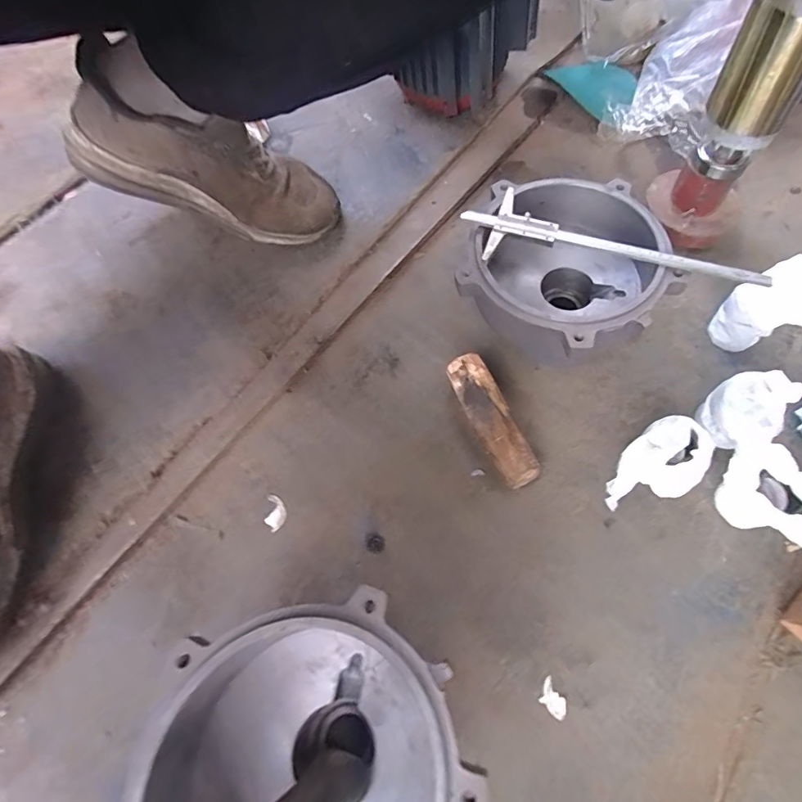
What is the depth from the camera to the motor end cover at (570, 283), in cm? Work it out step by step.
Edge pixels: (454, 276), (682, 276)
Actual size across the view ≈ 24.6 cm
Size in the image = 682 − 454 = 228 px
Focal length ≈ 460 px
Distance = focal length × actual size / size in the image = 460 × 24.6 / 228 = 49.6 cm
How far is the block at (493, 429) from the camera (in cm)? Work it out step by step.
Edge pixels: (455, 358), (525, 486)
Actual size across the view ≈ 14.9 cm
Size in the image = √((525 − 455)² + (486 − 358)²) = 146 px
Distance = focal length × actual size / size in the image = 460 × 14.9 / 146 = 46.9 cm
